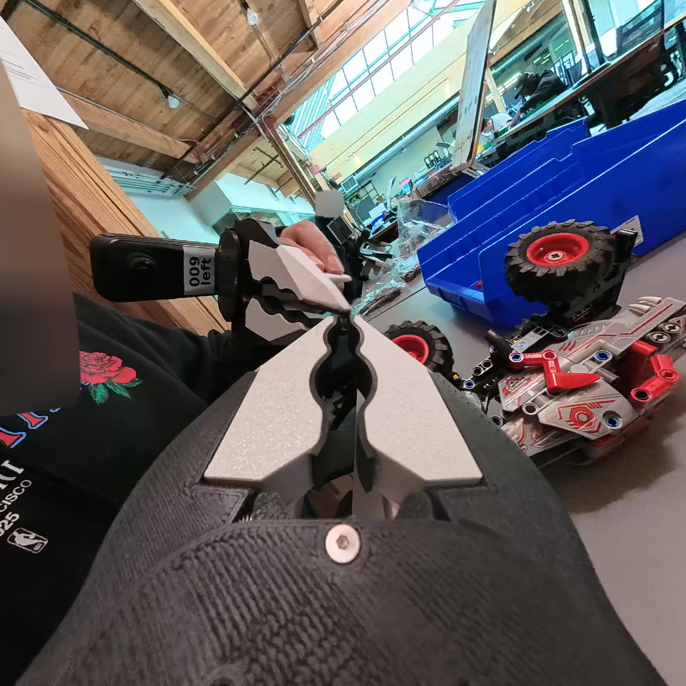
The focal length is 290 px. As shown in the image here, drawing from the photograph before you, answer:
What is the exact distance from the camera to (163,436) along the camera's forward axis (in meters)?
0.252

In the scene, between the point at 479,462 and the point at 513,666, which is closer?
the point at 513,666

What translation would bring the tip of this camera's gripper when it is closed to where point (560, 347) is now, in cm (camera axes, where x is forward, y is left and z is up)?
(1.9, -12.9, -1.7)

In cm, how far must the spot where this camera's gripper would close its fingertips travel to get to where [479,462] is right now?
10.1

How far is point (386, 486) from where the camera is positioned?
0.072 m

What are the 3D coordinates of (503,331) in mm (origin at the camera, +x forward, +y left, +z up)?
(336, -187, 13)

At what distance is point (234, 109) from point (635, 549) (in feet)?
17.662

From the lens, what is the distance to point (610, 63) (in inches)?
86.58

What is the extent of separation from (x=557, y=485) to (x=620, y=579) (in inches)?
1.95

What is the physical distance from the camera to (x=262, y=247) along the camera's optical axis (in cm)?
19.1

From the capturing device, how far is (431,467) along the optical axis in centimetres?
6.6

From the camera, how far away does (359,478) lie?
0.892 feet

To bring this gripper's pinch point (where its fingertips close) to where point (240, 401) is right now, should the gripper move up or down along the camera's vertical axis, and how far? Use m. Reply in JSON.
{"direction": "down", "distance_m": 0.031}

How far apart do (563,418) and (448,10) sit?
7015 mm

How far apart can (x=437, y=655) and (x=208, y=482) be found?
5.0 centimetres

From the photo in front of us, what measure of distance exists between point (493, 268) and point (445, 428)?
0.264 meters

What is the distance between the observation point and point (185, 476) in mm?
64

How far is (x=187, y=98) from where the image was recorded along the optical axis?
363.5 centimetres

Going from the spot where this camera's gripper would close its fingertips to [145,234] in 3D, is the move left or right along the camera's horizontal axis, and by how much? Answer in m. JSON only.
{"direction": "left", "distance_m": 0.480}

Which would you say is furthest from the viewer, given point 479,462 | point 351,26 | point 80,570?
point 351,26

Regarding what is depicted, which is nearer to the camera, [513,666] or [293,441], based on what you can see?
[513,666]

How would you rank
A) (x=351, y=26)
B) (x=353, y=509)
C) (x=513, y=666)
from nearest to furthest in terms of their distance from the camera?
1. (x=513, y=666)
2. (x=353, y=509)
3. (x=351, y=26)

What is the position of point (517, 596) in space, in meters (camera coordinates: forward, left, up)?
(0.044, -0.027, -0.039)

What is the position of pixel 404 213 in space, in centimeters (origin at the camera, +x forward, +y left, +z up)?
(76.3, -16.2, 34.3)

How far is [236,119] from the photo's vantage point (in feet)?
14.091

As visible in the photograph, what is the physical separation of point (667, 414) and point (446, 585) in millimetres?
219

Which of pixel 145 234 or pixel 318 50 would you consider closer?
pixel 145 234
